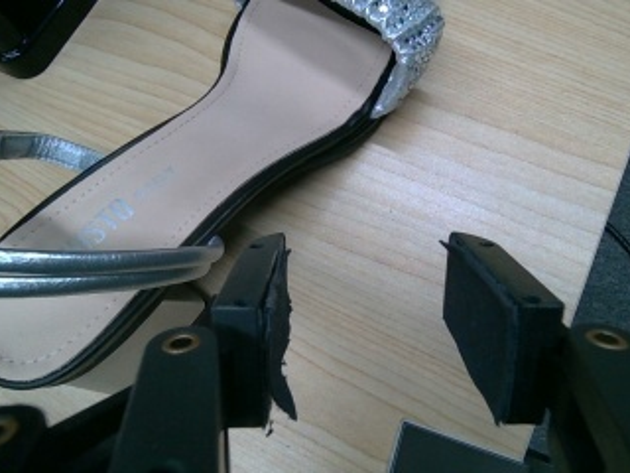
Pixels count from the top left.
The surface at (209,60) lies at roughly 21.0 centimetres from the camera.
From the lens, the surface at (62,89) is about 21.7 centimetres away.
The camera is separated from the surface at (538,24) by 19.0 centimetres.
The camera is separated from the surface at (504,66) by 18.6 centimetres.
Checking the surface at (174,180) against the surface at (294,237), the farther from the camera turns out to be the surface at (294,237).
The 3D distance between the surface at (538,24) and the surface at (62,89) comes to 23.1 centimetres.
